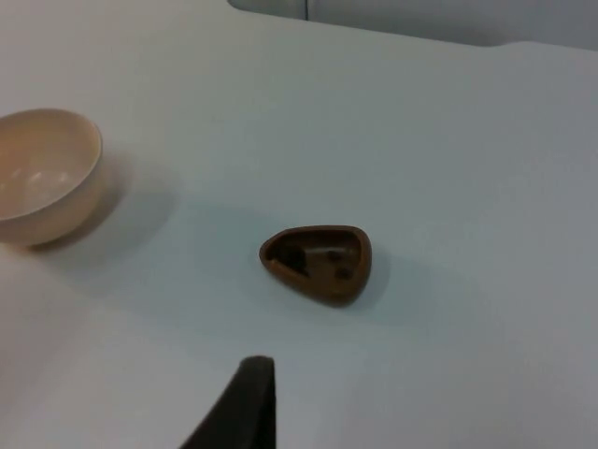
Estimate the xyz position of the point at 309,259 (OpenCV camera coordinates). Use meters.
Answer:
(0.010, 0.016, 0.492)

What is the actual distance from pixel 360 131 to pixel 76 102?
0.335m

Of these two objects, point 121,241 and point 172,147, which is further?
point 172,147

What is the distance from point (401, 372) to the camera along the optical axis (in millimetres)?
423

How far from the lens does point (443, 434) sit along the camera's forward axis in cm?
39.2

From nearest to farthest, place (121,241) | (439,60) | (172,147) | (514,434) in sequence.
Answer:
(514,434)
(121,241)
(172,147)
(439,60)

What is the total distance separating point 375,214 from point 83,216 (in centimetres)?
26.4

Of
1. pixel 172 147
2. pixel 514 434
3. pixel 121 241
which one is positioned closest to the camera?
pixel 514 434

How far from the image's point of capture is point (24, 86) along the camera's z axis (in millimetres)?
701

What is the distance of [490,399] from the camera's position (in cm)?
40.6

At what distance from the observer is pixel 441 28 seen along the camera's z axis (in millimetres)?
730

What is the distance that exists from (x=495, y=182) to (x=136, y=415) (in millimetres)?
379

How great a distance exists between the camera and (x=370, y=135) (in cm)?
60.4

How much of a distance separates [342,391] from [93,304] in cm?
22.1

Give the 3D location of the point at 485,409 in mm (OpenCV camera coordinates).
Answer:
(131, 118, 402)

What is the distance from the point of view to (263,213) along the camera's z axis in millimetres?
538

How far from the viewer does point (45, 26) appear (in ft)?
2.609

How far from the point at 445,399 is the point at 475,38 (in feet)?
1.637

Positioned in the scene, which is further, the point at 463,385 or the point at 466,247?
the point at 466,247

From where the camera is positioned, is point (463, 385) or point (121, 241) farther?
point (121, 241)

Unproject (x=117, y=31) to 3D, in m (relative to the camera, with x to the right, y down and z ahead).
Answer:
(-0.244, -0.283, 0.776)

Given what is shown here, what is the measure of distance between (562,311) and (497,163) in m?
0.174

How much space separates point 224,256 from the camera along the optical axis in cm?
50.6
